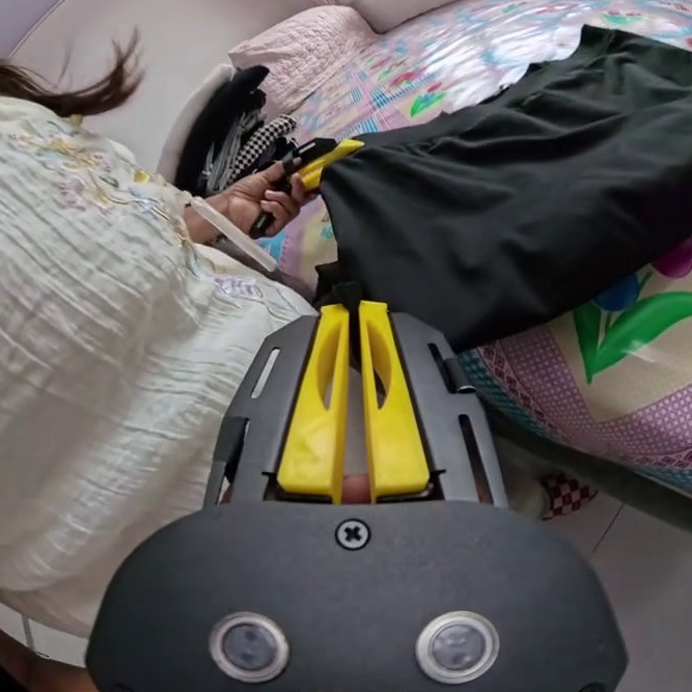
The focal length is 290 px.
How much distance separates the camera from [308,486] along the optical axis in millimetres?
63

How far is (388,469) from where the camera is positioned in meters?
0.07

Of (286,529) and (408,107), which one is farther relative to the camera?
(408,107)

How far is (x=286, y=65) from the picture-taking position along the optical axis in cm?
125.7

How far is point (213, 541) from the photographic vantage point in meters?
0.05

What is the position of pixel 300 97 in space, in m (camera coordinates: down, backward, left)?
(-1.542, -1.395, 0.309)

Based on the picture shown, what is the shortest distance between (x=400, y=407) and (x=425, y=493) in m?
0.02

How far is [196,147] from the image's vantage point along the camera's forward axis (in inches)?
27.73

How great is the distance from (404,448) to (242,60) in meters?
2.22

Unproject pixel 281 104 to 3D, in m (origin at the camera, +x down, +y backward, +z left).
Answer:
(-1.485, -1.398, 0.424)

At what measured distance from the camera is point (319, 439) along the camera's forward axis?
0.237ft

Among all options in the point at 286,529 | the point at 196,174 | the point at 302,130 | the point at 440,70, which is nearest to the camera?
the point at 286,529

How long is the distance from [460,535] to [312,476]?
3.5cm

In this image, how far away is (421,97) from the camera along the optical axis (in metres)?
0.48

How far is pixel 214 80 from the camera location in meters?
0.61

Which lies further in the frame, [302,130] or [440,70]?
[302,130]

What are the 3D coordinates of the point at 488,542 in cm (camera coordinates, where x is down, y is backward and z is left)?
(3.8, -4.5, -2.6)

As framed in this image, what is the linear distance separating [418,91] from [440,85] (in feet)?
0.22

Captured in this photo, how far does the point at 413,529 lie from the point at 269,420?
0.04 metres

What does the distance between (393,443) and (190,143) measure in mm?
1017

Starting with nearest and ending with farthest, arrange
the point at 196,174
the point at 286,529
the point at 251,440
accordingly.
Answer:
the point at 286,529 → the point at 251,440 → the point at 196,174

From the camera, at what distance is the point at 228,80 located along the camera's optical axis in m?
0.64
